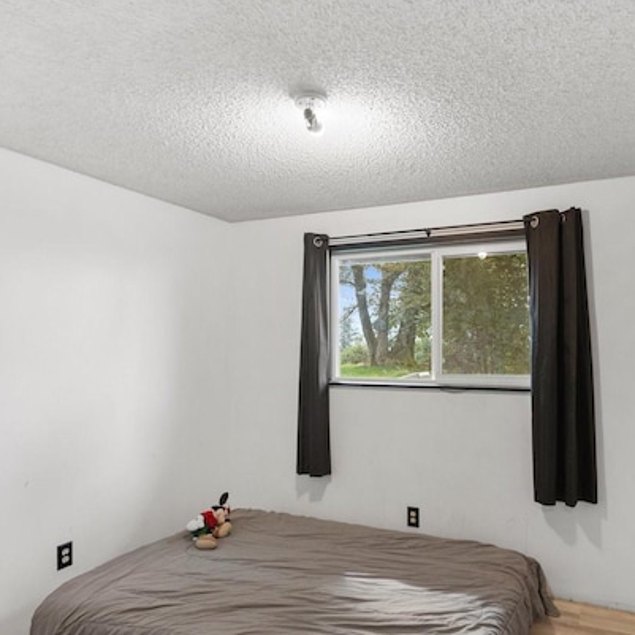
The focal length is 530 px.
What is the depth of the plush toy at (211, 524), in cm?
303.1
